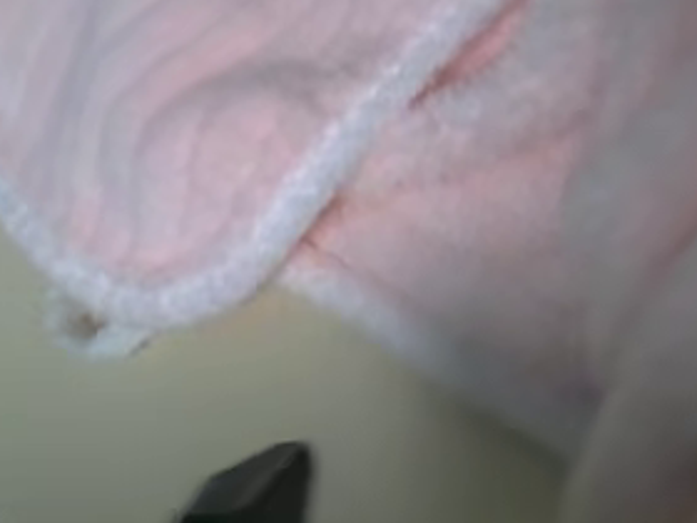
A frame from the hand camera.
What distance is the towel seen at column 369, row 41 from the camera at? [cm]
19.3 cm
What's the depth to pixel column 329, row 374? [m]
0.191 m
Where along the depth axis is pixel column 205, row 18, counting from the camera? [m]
0.214 m
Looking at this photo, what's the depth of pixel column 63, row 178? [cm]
22.2 cm
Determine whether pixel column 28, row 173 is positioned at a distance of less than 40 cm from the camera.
yes
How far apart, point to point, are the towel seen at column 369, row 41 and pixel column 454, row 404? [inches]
2.8 in
